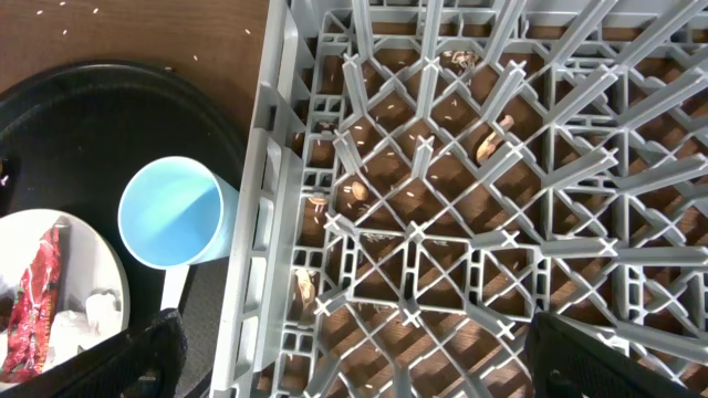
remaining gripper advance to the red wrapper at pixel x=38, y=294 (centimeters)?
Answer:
Something like 17.8 cm.
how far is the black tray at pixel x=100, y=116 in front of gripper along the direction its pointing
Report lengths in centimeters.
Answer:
Close to 28.7 cm.
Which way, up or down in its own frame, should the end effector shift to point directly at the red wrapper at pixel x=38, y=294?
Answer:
You'd move down.
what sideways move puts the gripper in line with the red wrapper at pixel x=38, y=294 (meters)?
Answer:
Maybe 0.279 m left.
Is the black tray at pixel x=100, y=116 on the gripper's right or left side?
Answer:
Confirmed: left.
